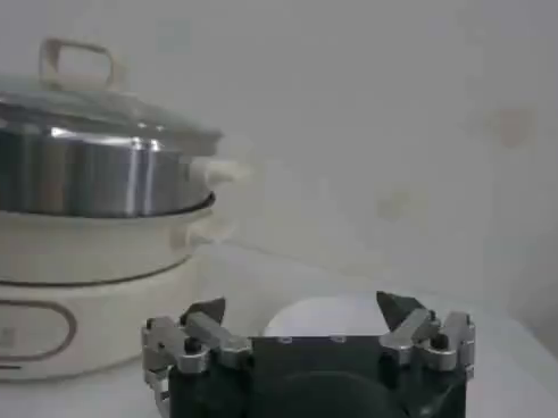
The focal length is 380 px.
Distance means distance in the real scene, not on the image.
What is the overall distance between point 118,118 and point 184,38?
0.45 metres

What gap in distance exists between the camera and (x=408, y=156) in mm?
625

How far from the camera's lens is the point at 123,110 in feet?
1.04

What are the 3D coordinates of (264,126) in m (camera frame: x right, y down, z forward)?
(-0.025, -0.142, 0.657)

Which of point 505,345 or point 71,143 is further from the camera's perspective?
point 505,345

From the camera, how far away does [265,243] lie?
0.69m

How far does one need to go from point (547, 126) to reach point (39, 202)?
2.239 feet

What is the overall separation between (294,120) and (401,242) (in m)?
0.28

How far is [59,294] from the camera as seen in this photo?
28.3 centimetres

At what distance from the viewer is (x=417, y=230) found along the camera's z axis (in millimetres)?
646

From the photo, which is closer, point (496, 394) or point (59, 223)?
point (59, 223)

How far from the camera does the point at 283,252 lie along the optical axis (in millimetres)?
692

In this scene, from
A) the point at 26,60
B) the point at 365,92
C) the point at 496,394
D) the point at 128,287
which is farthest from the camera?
the point at 26,60

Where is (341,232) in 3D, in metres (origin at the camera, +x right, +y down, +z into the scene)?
(0.112, 0.042, 0.669)

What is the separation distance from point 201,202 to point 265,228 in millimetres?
333

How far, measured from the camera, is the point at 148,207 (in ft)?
1.00

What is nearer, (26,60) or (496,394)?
(496,394)

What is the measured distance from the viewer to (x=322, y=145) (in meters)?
0.65

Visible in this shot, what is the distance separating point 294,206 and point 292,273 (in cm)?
12.1

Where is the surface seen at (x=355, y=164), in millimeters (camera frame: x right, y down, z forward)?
(130, -76, 642)

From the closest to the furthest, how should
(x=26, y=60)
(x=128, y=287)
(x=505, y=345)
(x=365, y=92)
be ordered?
(x=128, y=287) < (x=505, y=345) < (x=365, y=92) < (x=26, y=60)

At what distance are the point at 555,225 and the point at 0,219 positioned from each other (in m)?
0.74

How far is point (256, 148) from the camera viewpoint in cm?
66.6
